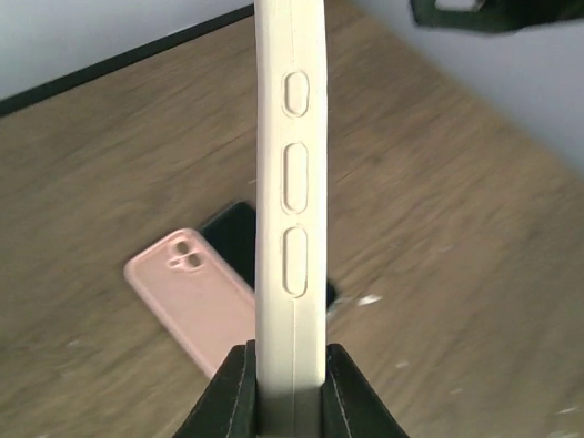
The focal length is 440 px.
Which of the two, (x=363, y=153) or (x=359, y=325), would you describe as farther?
(x=363, y=153)

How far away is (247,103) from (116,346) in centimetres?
33.3

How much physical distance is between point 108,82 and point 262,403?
1.783 ft

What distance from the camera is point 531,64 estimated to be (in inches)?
26.00

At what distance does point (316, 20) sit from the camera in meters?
0.074

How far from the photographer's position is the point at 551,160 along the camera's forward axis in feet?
2.115

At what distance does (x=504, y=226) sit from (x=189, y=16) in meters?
0.526

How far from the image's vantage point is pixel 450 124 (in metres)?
0.632

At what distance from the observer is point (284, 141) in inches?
2.90

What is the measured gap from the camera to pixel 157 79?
1.788ft

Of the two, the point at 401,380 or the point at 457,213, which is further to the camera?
the point at 457,213

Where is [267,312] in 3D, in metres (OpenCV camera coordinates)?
(-0.004, 0.016, 0.074)

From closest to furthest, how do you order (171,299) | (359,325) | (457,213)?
(171,299)
(359,325)
(457,213)

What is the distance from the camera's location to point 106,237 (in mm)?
421

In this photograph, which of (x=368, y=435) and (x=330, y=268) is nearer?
(x=368, y=435)

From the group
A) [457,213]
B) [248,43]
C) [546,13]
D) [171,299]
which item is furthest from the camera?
[248,43]

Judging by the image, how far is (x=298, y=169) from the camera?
0.074 metres

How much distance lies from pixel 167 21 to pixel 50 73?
17.7 centimetres

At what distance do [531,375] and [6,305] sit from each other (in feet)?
1.667

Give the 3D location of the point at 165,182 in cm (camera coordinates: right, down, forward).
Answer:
(-13.7, -4.0, 46.9)

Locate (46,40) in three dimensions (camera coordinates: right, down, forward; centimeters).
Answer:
(-28.1, -20.4, 48.5)

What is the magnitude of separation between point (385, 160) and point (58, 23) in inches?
16.59

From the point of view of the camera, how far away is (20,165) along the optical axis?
1.441ft
